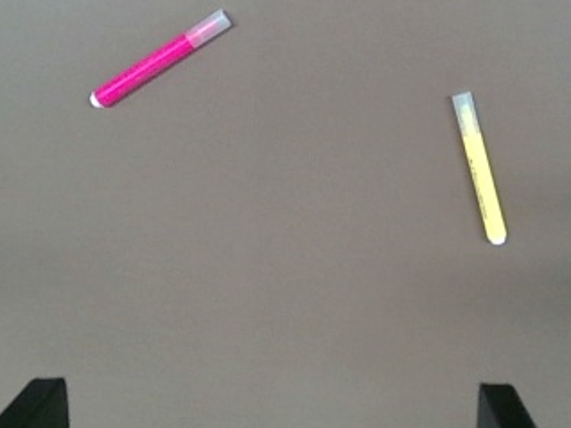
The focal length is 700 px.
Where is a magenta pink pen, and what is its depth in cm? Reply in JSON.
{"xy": [216, 24], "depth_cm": 57.2}
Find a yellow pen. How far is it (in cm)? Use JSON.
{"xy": [462, 101], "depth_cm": 58.1}
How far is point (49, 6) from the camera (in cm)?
57.5
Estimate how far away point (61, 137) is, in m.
0.595
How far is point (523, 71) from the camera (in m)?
0.577
